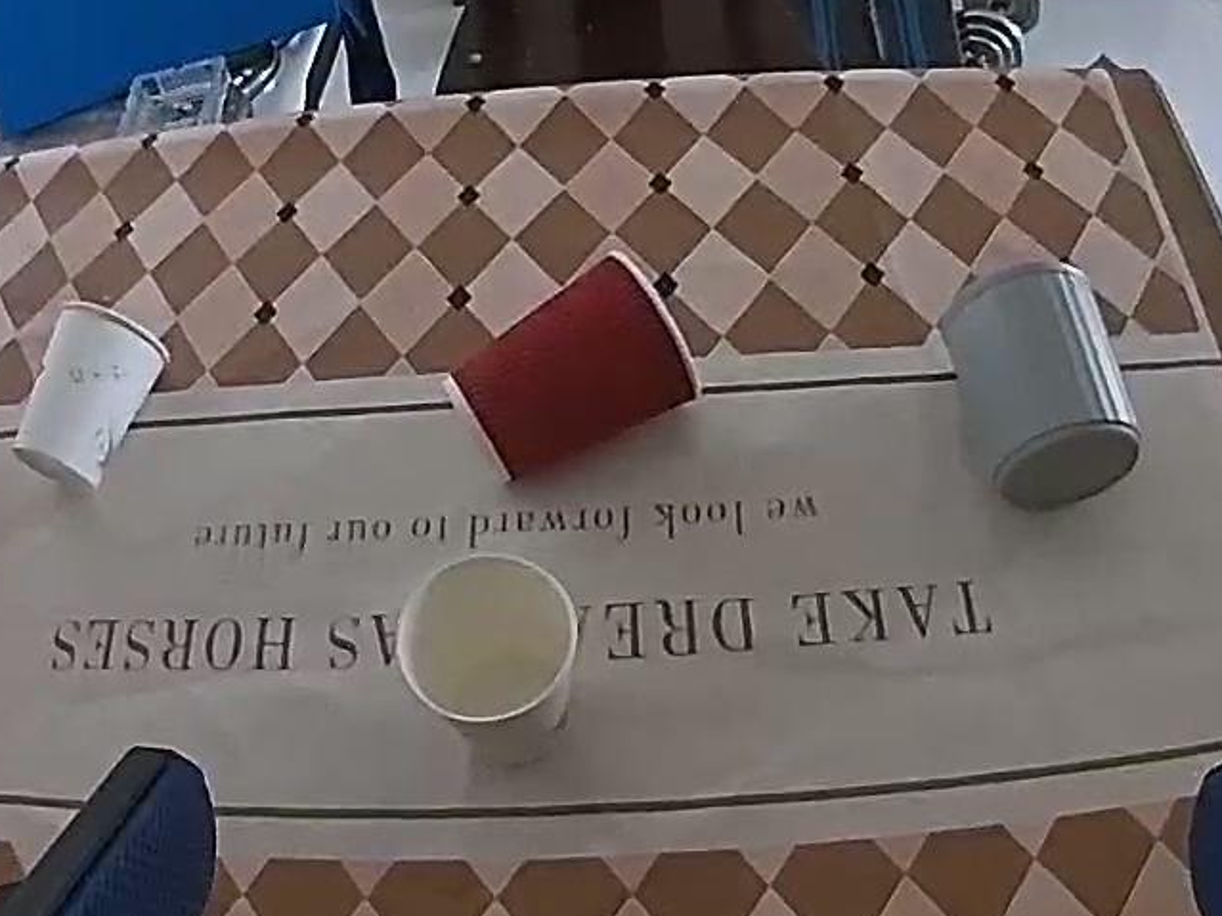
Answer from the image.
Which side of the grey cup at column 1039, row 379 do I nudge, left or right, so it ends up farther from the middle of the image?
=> left
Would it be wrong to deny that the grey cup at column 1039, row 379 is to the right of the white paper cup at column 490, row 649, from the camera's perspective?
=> yes
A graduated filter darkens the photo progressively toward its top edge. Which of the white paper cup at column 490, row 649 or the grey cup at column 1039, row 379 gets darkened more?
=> the grey cup
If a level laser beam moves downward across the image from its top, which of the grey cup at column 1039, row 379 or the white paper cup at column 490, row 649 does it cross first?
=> the grey cup
